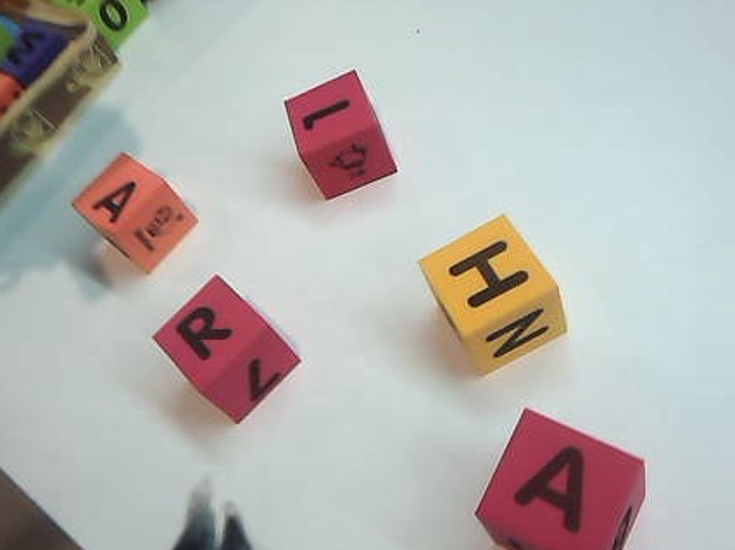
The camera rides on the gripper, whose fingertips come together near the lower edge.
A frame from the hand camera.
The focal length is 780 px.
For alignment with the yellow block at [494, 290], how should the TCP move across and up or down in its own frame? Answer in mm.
right 102mm, down 141mm
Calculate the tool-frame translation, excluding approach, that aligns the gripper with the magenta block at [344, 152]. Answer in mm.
right 34mm, down 128mm
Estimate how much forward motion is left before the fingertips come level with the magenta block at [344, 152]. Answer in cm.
36.9cm
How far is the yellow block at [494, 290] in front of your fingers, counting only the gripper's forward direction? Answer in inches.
9.7in
